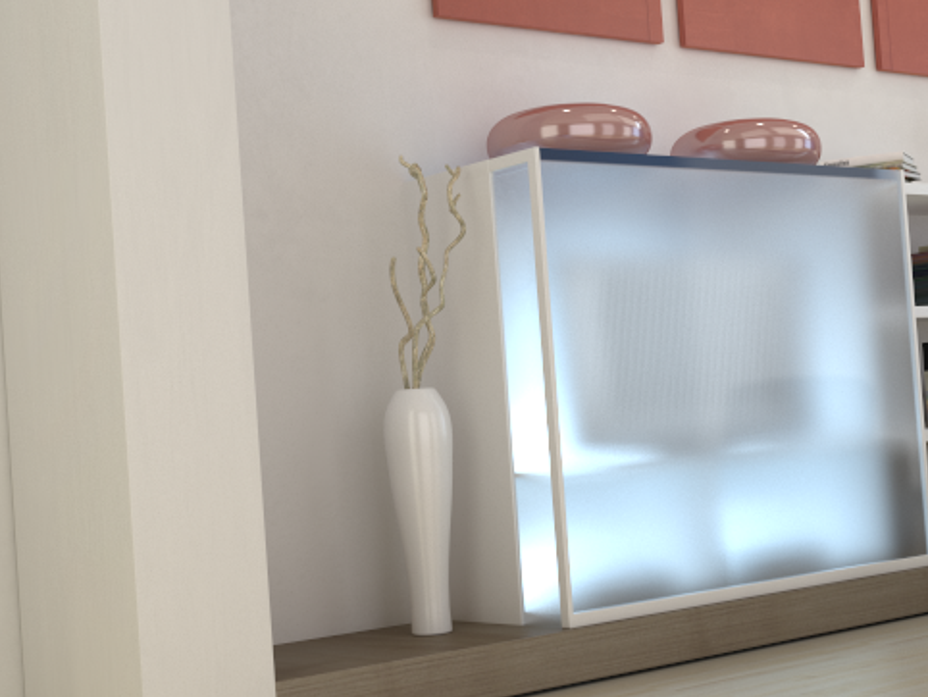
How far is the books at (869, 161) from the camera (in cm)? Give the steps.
Edge pixels: (821, 162), (917, 178)
Real span ≈ 37.7 cm
Span in pixels = √((917 - 821)² + (178 - 162)²) = 97 px
Focal length ≈ 1710 px
Depth = focal length × real span / span in pixels = 1710 × 37.7 / 97 = 664.6 cm
